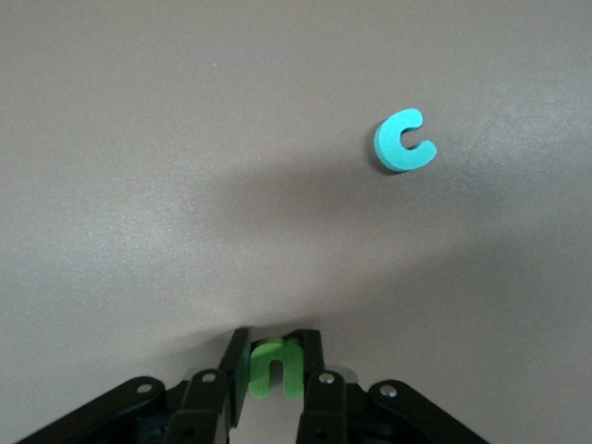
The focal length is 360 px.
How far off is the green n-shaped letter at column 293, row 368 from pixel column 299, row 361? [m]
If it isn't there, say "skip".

0.004 m

